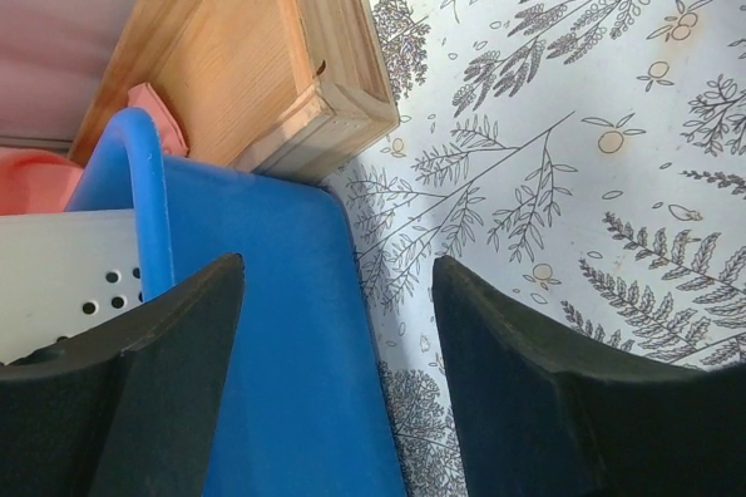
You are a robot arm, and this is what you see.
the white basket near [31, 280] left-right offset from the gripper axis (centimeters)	10.9 left
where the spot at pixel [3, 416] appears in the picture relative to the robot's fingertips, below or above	below
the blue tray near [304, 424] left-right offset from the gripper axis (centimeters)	1.5 left
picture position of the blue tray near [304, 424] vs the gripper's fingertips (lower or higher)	lower
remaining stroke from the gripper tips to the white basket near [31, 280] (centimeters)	0.8
